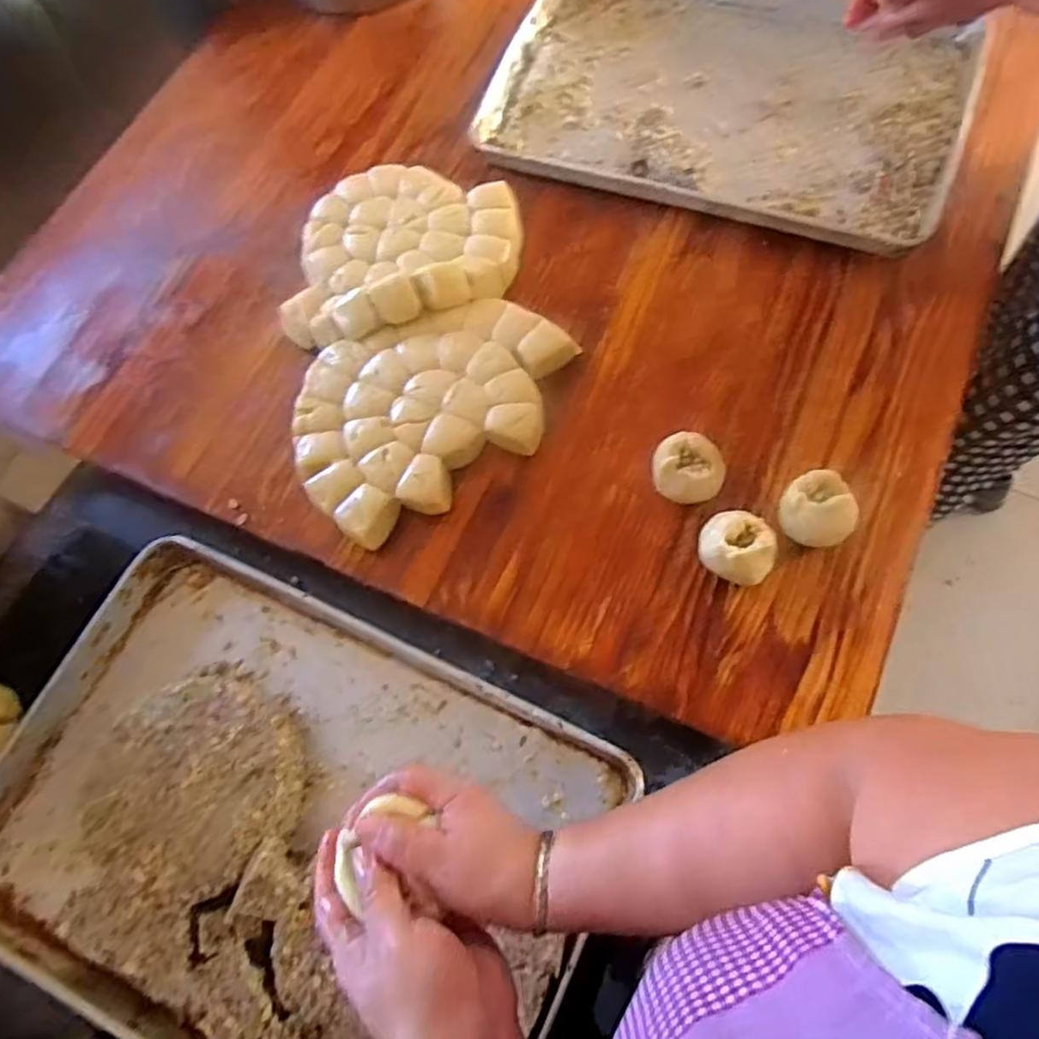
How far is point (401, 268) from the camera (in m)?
0.806
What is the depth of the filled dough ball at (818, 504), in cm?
69.2
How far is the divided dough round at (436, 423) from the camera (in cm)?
76.9
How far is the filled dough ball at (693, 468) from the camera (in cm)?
72.0
